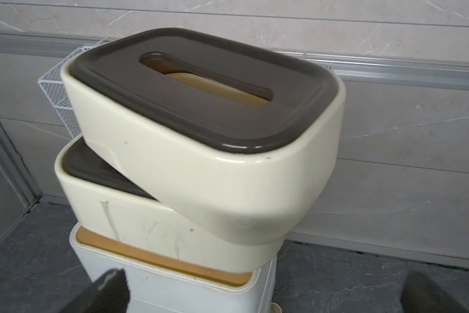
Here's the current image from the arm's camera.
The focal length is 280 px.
From the hand camera, give the dark lid at (124, 69)'s vertical offset from the gripper centerline. (in m)
up 0.029 m
Horizontally speaking, is the dark lid at (124, 69) right of the tool tip?
no
How far forward along the gripper's axis does the dark lid at (124, 69) sit relative to the gripper's fingertips in m?
~0.131 m
